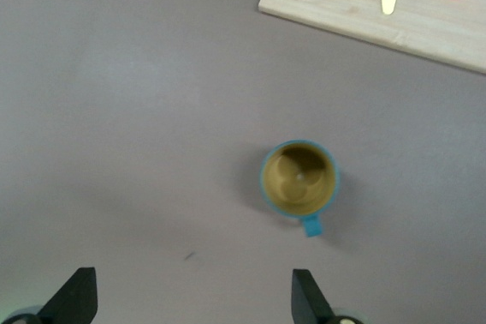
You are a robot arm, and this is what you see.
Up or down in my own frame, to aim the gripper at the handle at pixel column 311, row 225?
down
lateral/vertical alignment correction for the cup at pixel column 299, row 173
12.2 centimetres to the right; 2.2 centimetres up
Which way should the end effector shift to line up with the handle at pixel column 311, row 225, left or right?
right
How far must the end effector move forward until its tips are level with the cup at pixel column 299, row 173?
about 28.3 centimetres
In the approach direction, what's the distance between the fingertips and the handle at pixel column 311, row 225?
about 19.3 centimetres
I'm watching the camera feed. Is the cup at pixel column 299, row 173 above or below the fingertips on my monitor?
above
